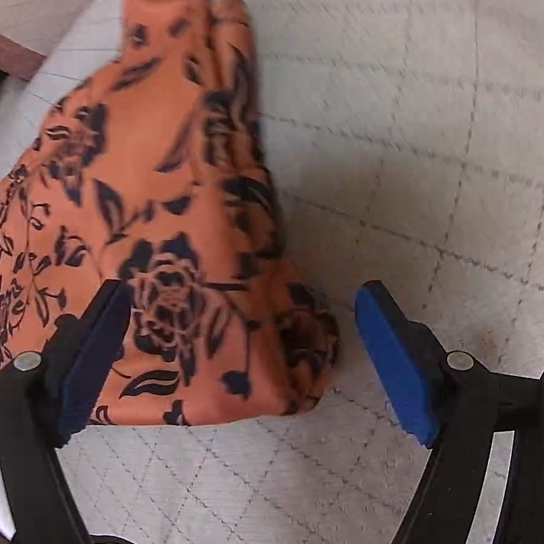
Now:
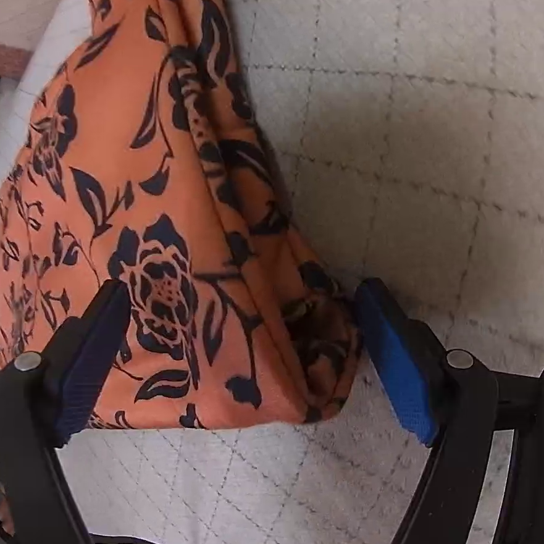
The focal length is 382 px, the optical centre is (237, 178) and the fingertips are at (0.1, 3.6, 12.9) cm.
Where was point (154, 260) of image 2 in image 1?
[166, 270]
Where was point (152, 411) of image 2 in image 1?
[135, 407]
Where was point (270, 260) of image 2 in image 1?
[268, 278]
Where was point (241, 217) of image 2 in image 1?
[249, 241]
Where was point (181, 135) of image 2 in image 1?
[208, 168]
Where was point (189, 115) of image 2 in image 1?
[216, 152]
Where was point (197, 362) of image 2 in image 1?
[195, 359]
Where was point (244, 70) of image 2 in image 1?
[260, 118]
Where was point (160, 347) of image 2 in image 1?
[154, 349]
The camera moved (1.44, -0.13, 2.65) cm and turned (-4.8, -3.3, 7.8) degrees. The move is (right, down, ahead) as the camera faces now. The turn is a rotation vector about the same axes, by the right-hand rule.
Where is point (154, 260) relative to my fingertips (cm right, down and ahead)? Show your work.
Match in image 1: (166, 270)
Lens distortion: small
With the camera's turn undone = (166, 270) rotated by (4.8, 3.3, -7.8) degrees = (200, 243)
Shift in x = 200 - 154 = 46 px
Pixels from centre = 200 - 237 = -37 px
Depth = (focal length * move right - pixels from centre * move ahead) / shift = (382 * 1.44 - (-37) * 2.65) / 46 = (550.08 - (-98.05)) / 46 = 648.13 / 46 = 14.1 cm
Right of the camera = (x - centre x) * depth / focal length = (154 - 237) * 14.1 / 382 = -3.1 cm
Down from the camera = (y - centre y) * depth / focal length = (260 - 178) * 14.1 / 382 = 3.0 cm
Offset = (right, down, depth) - fingertips = (-3.1, 3.0, 14.1) - (0.1, 3.6, 12.9) = (-3.2, -0.6, 1.2) cm
Is that point where the fingertips would close? maybe
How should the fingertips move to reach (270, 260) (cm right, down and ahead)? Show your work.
Match in image 1: (268, 278)
Lens distortion: small
With the camera's turn undone = (268, 278) rotated by (4.8, 3.3, -7.8) degrees = (301, 239)
Shift in x = 301 - 270 = 31 px
Pixels from centre = 301 - 237 = 64 px
Depth = (focal length * move right - pixels from centre * move ahead) / shift = (382 * 1.44 - 64 * 2.65) / 31 = (550.08 - 169.6) / 31 = 380.48 / 31 = 12.3 cm
Right of the camera = (x - centre x) * depth / focal length = (270 - 237) * 12.3 / 382 = 1.1 cm
Down from the camera = (y - centre y) * depth / focal length = (260 - 178) * 12.3 / 382 = 2.6 cm
Offset = (right, down, depth) - fingertips = (1.1, 2.6, 12.3) - (0.1, 3.6, 12.9) = (1.0, -1.0, -0.6) cm
Is that point where the fingertips would close? maybe
